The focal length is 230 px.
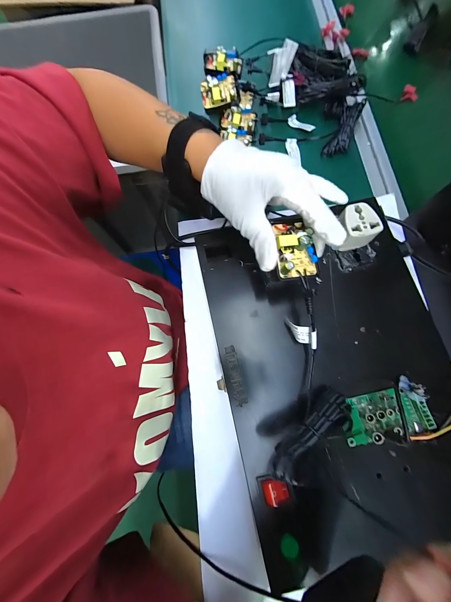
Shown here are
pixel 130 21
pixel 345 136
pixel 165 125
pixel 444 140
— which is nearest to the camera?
pixel 165 125

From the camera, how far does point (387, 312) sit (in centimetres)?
26.1

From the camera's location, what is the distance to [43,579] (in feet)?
0.474

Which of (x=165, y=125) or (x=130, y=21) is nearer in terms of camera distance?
(x=165, y=125)

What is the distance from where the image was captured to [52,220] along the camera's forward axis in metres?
0.206

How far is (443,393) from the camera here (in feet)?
0.746

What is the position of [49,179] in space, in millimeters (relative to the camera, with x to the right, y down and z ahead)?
(-147, -102, 196)

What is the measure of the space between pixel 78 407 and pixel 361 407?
25.3cm

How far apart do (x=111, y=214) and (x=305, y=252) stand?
40.9 centimetres

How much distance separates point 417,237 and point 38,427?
1.408ft

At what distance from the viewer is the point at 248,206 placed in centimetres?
20.3

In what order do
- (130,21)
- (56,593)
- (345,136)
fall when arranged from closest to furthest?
1. (56,593)
2. (345,136)
3. (130,21)

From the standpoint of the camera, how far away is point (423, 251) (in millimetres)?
297

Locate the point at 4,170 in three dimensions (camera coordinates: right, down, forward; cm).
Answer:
(-15.5, -9.1, 16.4)

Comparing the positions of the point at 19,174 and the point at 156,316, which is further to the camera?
the point at 156,316

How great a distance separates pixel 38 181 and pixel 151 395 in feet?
0.723

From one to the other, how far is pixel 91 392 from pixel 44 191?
17.2cm

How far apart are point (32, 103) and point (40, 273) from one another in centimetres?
14.5

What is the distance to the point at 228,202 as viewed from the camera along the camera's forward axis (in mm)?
210

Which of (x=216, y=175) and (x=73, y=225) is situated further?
(x=73, y=225)

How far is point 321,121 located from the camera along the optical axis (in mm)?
379

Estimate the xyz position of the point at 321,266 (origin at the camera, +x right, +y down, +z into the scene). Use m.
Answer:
(0.110, -0.040, 0.268)

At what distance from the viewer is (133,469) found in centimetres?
22.1
